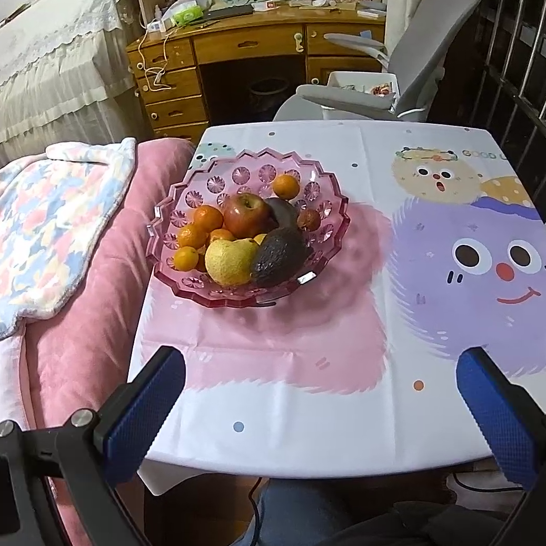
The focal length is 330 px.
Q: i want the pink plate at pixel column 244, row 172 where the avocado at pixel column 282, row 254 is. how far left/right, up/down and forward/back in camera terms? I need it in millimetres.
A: right by 79mm, down by 134mm, back by 137mm
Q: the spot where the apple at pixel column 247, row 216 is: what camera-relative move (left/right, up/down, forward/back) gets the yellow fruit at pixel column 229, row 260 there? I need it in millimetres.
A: right by 7mm, up by 61mm, forward by 61mm
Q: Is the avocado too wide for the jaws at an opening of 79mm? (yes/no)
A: no
